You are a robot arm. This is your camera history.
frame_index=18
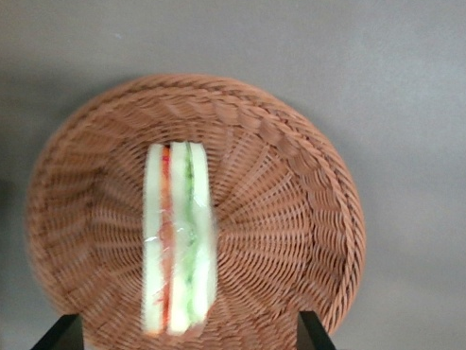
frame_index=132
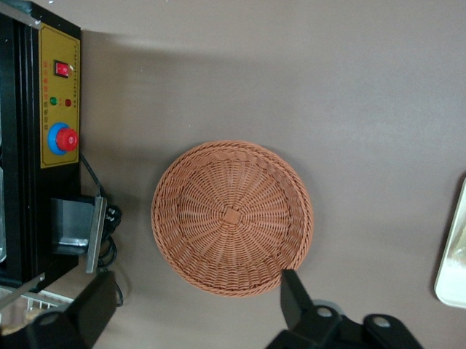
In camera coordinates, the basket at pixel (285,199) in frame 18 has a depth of 0.334 m.
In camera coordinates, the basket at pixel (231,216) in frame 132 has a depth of 0.545 m.
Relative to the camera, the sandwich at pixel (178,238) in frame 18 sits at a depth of 0.276 m.
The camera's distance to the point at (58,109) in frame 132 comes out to 0.494 m.
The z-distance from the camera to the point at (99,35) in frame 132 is 0.533 m.
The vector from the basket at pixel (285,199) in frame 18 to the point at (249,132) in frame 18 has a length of 0.069 m.
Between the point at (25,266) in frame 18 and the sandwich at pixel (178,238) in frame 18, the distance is 0.220 m.
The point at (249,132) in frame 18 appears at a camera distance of 0.323 m.
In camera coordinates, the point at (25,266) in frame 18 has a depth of 0.391 m.
